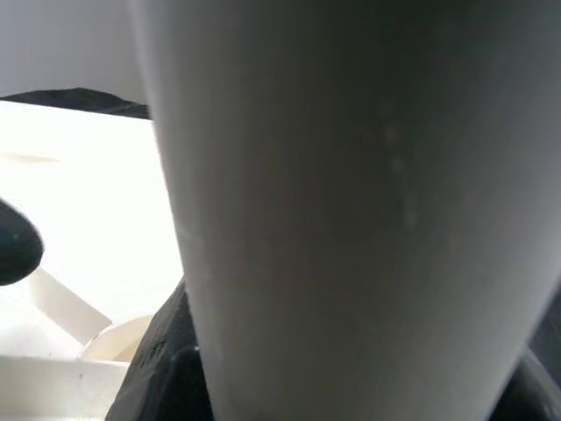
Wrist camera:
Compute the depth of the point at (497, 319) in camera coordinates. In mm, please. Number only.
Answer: 60
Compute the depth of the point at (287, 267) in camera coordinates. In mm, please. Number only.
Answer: 55
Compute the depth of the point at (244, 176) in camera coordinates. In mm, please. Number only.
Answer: 51
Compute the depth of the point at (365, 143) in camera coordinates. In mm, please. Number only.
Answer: 45
